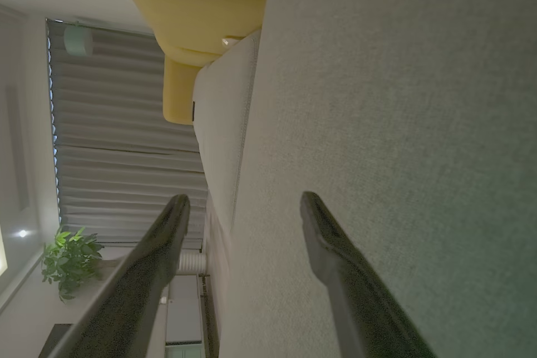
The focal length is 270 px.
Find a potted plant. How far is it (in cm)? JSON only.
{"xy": [70, 256], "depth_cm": 313.6}
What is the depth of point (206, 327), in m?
3.038
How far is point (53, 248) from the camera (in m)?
3.227
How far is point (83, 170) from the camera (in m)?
3.690
